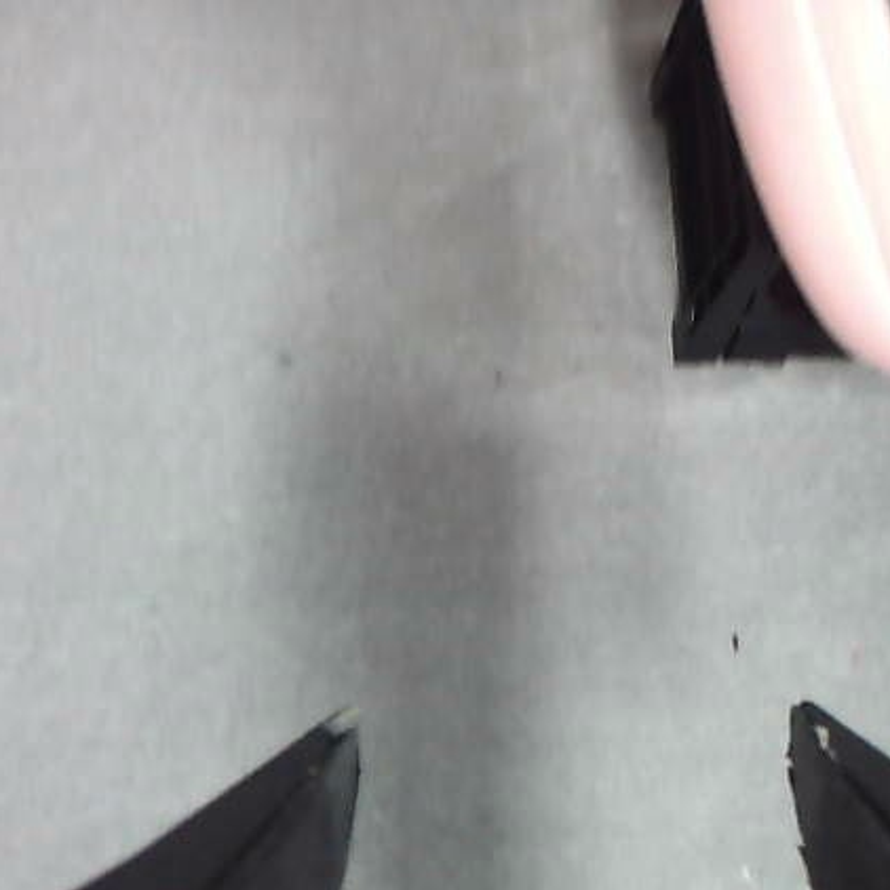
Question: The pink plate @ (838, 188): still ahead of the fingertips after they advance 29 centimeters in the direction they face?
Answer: No.

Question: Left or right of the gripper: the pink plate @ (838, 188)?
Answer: Right.

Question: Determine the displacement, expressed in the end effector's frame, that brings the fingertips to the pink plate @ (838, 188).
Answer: Right: 6.3 centimeters, up: 6.2 centimeters, forward: 14.1 centimeters.

